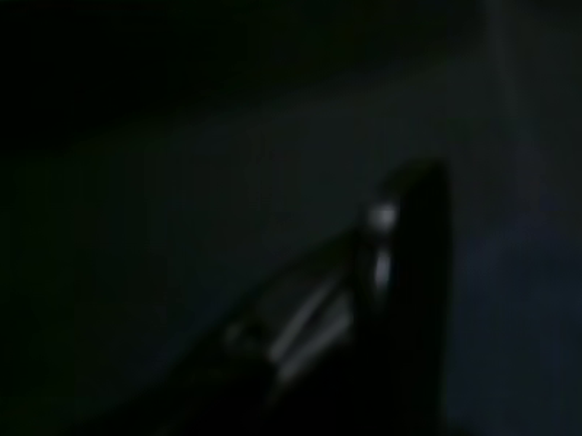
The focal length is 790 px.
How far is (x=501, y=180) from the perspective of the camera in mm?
388

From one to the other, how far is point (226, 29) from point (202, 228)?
0.516ft

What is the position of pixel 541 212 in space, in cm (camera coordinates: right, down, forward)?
(11.8, -0.4, 36.8)

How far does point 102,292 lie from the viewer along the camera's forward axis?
1.289 feet

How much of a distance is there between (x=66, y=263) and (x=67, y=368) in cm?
5.8

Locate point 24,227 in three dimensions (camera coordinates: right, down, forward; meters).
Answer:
(-0.116, 0.006, 0.427)

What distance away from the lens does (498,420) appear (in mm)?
303

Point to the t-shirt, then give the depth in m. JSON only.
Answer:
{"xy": [541, 400], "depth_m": 0.303}

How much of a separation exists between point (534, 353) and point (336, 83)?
0.21 meters

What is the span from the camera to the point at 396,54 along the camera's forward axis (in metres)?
0.47

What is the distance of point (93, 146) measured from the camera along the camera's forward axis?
1.515 ft

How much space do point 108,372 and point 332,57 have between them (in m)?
0.22

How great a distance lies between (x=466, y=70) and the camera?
45.3 centimetres

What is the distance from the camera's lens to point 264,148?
440mm

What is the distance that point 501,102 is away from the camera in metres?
0.43
